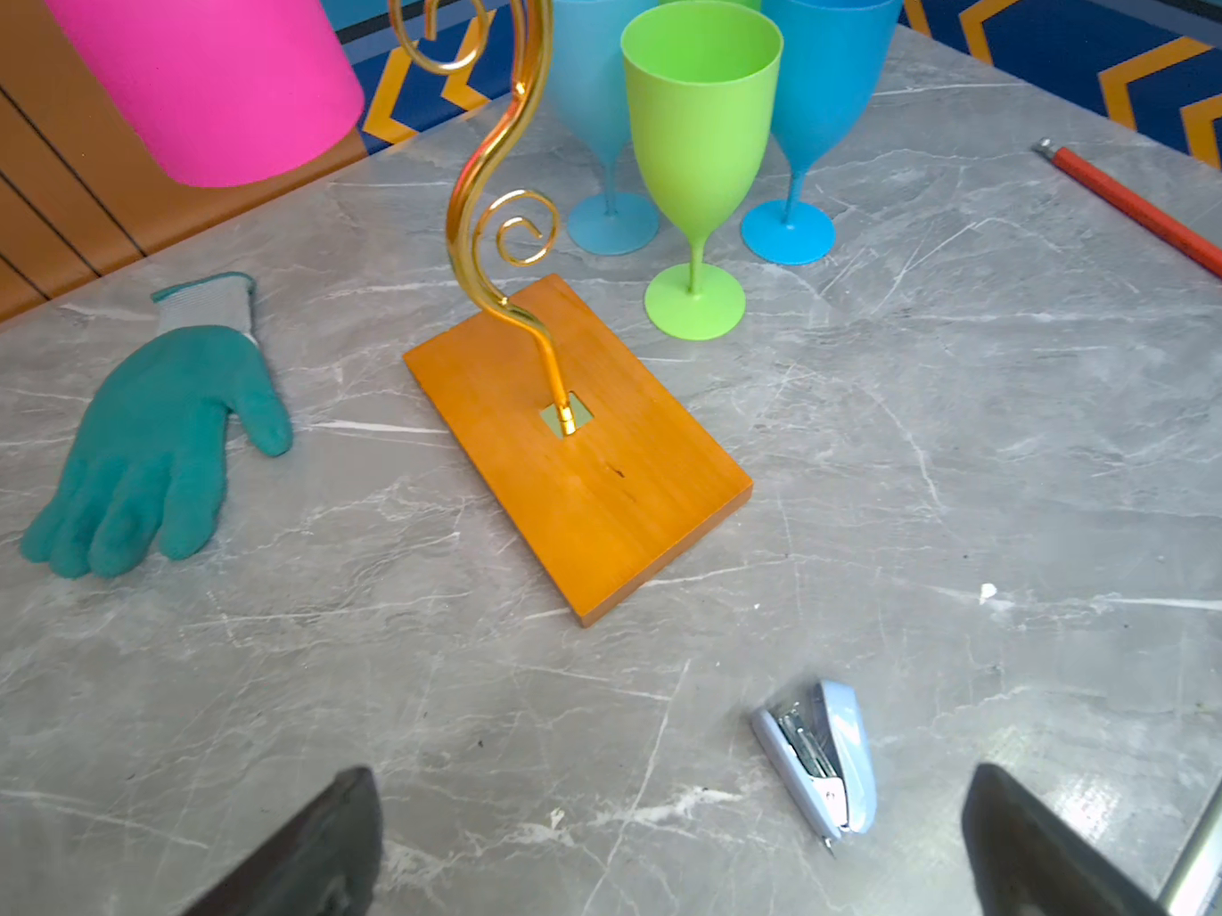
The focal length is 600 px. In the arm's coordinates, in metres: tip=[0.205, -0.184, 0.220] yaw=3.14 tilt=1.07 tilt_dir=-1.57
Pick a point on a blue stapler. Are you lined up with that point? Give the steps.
Blue stapler: at (811, 730)
Going straight down, the gripper lands at: (670, 866)
Gap right in the picture ≈ 0.065 m
Gap up in the picture ≈ 0.048 m
Picture right, in the arm's axes = (cos(yaw), sin(yaw)) = (cos(3.14), sin(3.14)) = (-1.000, 0.002)
Picture up, in the arm's axes = (-sin(yaw), cos(yaw)) = (-0.002, -1.000)
Move = gap right × picture right + gap up × picture up = 0.065 × (-1.000, 0.002) + 0.048 × (-0.002, -1.000) = (-0.065, -0.048) m
Goal = tip + move = (0.205, -0.184) + (-0.065, -0.048) = (0.140, -0.232) m
Length of the move = √((-0.065)² + (-0.048)²) = 0.081 m
Lined up (within 0.02 m)? 0.081 ≥ 0.02, so no
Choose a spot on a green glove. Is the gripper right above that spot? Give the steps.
Green glove: at (145, 462)
Going straight down, the gripper lands at: (670, 866)
Gap right in the picture ≈ -0.310 m
Gap up in the picture ≈ 0.193 m
Picture right, in the arm's axes = (cos(yaw), sin(yaw)) = (cos(3.14), sin(3.14)) = (-1.000, 0.002)
Picture up, in the arm's axes = (-sin(yaw), cos(yaw)) = (-0.002, -1.000)
Move = gap right × picture right + gap up × picture up = -0.310 × (-1.000, 0.002) + 0.193 × (-0.002, -1.000) = (0.310, -0.194) m
Goal = tip + move = (0.205, -0.184) + (0.310, -0.194) = (0.515, -0.378) m
Length of the move = √(0.310² + (-0.194)²) = 0.366 m
Lined up (within 0.02 m)? 0.366 ≥ 0.02, so no
